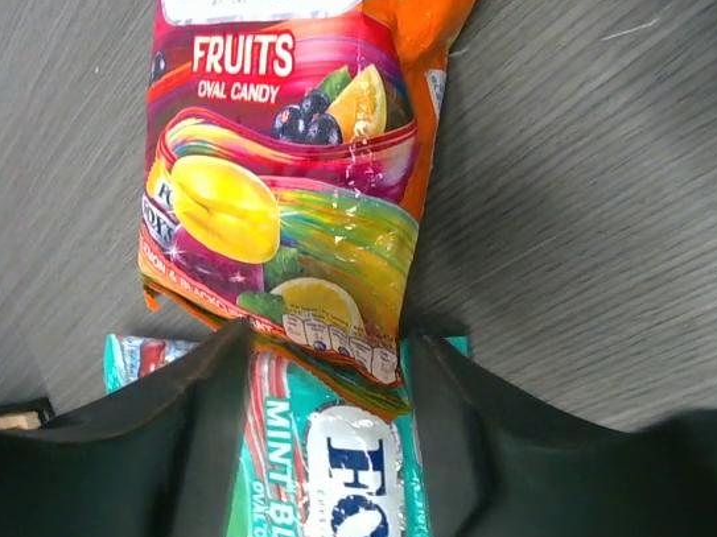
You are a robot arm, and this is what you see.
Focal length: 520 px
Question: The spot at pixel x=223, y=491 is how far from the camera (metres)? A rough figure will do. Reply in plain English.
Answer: From the viewpoint of this photo, the spot at pixel x=223, y=491 is 0.11 m away.

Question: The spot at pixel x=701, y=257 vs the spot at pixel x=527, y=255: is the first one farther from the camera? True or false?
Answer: False.

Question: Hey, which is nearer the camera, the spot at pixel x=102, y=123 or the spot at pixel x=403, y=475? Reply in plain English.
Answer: For the spot at pixel x=102, y=123 versus the spot at pixel x=403, y=475, closer to the camera is the spot at pixel x=403, y=475.

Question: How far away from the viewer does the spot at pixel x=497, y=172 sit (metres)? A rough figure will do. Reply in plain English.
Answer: The camera is separated from the spot at pixel x=497, y=172 by 0.16 m.

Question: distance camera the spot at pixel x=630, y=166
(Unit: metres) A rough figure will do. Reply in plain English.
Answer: From the viewpoint of this photo, the spot at pixel x=630, y=166 is 0.14 m away.

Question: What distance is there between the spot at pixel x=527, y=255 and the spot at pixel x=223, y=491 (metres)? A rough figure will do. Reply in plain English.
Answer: The direct distance between the spot at pixel x=527, y=255 and the spot at pixel x=223, y=491 works out to 0.10 m.

